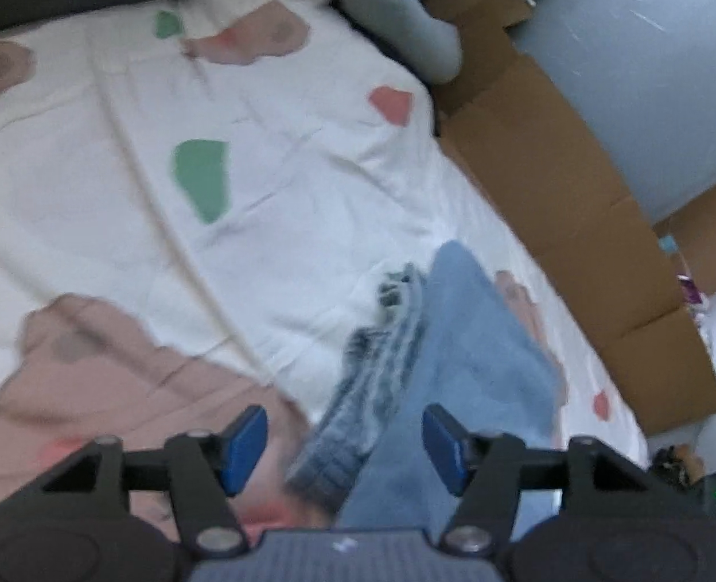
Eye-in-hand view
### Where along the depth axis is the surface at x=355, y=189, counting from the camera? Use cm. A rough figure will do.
41 centimeters

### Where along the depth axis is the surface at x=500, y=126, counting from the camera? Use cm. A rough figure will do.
68 centimeters

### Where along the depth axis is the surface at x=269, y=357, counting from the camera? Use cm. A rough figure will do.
26 centimeters

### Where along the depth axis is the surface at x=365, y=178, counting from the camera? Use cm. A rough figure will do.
43 centimeters

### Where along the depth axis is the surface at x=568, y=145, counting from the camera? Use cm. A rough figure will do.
63 centimeters

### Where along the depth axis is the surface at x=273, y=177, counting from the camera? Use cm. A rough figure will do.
34 centimeters

